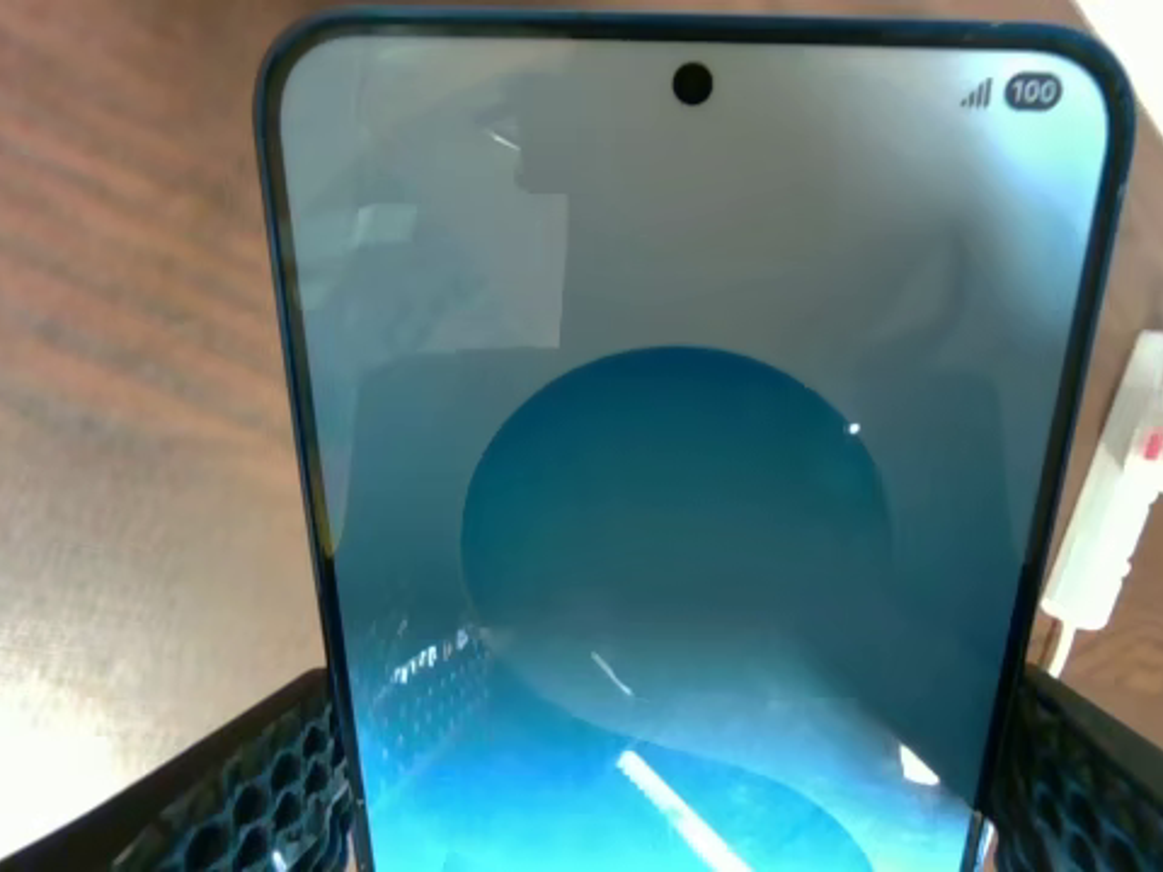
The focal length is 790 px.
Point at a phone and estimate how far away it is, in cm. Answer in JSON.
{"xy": [689, 253], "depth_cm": 7.2}
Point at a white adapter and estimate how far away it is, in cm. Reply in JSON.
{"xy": [1159, 439], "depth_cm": 49.6}
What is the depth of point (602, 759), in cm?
9.0
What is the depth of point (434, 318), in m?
0.074
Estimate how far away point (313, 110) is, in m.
0.068
